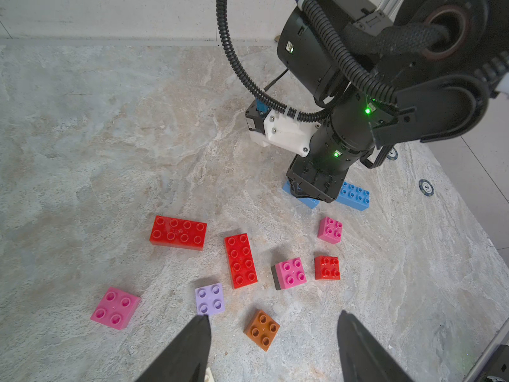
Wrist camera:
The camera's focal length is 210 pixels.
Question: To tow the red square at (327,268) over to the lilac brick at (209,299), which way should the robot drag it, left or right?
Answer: Left.

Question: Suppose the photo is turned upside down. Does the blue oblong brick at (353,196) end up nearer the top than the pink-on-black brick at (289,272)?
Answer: No.

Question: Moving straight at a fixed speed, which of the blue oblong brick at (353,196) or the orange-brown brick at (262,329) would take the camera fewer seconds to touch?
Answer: The orange-brown brick.

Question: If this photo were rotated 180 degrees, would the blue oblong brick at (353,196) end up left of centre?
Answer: Yes.

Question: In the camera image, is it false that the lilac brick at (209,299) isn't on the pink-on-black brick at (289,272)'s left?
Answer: Yes.

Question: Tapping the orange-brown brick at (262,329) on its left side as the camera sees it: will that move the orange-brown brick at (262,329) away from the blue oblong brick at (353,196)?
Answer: No.

